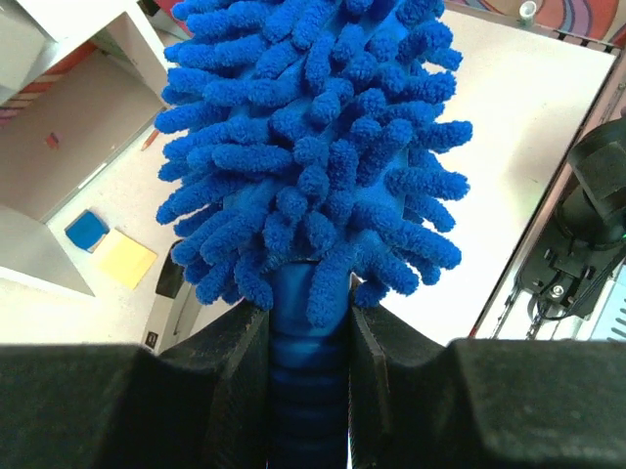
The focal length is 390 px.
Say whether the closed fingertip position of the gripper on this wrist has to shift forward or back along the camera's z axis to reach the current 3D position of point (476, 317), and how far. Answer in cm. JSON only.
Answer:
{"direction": "forward", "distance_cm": 23.9}

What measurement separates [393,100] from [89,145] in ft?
1.918

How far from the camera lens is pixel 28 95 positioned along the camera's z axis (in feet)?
2.050

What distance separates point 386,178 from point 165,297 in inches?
14.03

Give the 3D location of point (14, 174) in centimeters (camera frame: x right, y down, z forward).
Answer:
(-44.2, -8.8, 56.2)

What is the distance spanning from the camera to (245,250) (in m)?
0.109

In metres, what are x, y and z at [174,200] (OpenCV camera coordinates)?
(-0.041, -0.010, 0.114)

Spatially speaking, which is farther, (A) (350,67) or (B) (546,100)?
(B) (546,100)

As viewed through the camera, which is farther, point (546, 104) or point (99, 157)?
point (99, 157)

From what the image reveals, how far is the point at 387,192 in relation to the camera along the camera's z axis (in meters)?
0.105

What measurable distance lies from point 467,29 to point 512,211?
0.286 metres

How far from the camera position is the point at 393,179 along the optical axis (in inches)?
4.03

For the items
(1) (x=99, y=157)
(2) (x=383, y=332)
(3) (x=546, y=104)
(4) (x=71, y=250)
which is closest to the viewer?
(2) (x=383, y=332)

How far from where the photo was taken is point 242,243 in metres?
0.107

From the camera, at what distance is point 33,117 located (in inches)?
23.77

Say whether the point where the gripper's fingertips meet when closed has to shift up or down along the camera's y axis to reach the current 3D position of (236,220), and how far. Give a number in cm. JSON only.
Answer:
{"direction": "up", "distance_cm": 2.2}

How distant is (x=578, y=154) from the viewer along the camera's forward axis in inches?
12.44

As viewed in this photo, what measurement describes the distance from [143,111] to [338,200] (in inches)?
22.24

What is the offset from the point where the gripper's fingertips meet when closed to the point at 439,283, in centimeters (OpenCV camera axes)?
(13.6, 3.5, 25.8)

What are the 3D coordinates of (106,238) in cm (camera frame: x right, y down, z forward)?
(-26.7, 0.6, 49.1)

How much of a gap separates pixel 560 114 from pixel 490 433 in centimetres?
53.7

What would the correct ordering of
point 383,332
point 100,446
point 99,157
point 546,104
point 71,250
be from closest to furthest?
point 100,446, point 383,332, point 546,104, point 71,250, point 99,157

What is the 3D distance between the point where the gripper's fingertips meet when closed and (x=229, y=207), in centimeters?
5.0

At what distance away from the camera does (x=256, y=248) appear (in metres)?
0.108

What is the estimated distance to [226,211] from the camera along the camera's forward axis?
112 mm

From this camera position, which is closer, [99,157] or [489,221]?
[489,221]

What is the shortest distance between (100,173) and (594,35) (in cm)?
73.6
